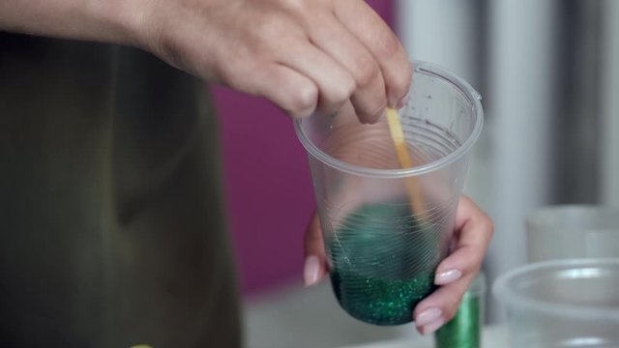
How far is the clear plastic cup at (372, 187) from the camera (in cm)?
66.4
